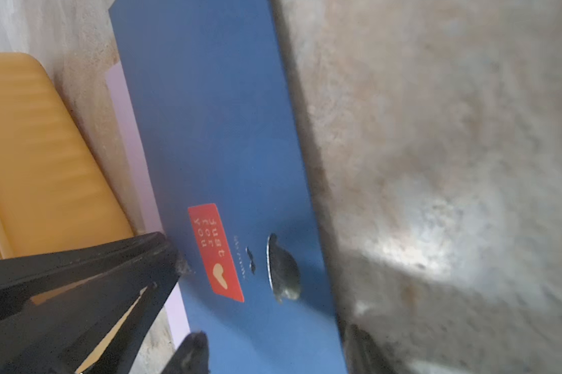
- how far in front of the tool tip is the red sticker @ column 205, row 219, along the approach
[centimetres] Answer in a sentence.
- Ignoring sideways offset, the red sticker @ column 205, row 219 is ahead of the fingertips along the gripper's pointing direction by 5.4 centimetres.
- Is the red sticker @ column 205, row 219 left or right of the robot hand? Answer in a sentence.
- Relative to the gripper, the red sticker @ column 205, row 219 is on the left.
